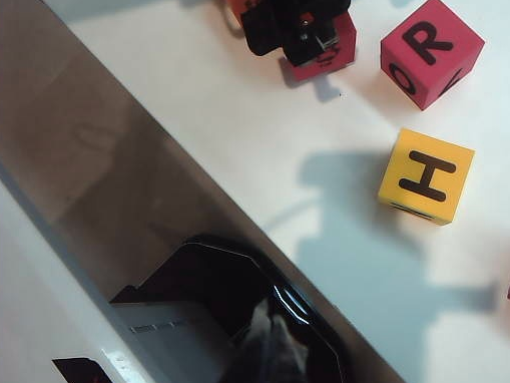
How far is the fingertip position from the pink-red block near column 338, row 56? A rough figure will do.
0.28 meters
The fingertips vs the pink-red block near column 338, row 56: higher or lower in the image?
lower
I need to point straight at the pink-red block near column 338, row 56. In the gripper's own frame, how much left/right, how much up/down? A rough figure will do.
right by 0.02 meters / down by 0.04 meters
